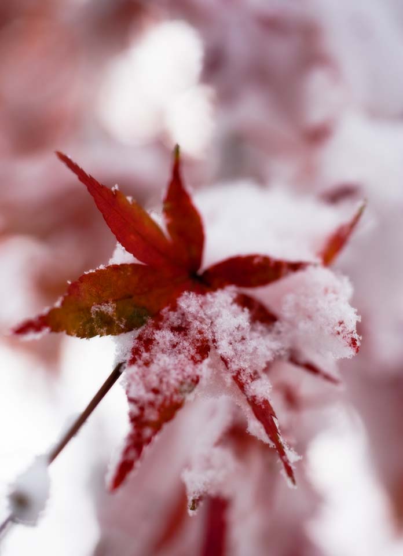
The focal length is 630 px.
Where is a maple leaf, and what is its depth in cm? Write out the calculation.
Pixel: (159, 297)
Endpoints: (61, 153), (292, 480)
Size in the image = √((292 − 61)² + (480 − 153)²) = 400 px
Actual size ≈ 6.3 cm
Depth = focal length × actual size / size in the image = 630 × 6.3 / 400 = 9.9 cm
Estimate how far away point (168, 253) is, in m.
0.110
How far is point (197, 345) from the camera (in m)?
0.098
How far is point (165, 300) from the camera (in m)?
0.104
